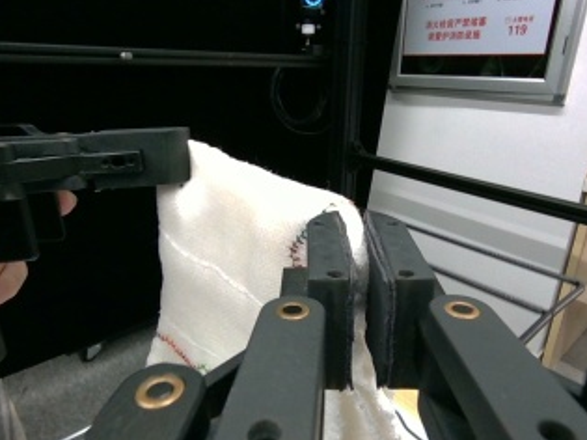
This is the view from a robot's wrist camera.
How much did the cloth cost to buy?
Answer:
The photo can't show what the cloth cost, so I can't tell.
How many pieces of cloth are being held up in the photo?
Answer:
One piece of cloth is being held up.
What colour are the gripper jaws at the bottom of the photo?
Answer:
The gripper jaws are black.
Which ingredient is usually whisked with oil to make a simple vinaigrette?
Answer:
Vinegar is usually whisked with oil to make a simple vinaigrette.
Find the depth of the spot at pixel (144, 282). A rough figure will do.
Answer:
approx. 1.5 m
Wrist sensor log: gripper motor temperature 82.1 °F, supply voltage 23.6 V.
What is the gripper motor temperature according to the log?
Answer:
The gripper motor temperature is 82.1 °F.
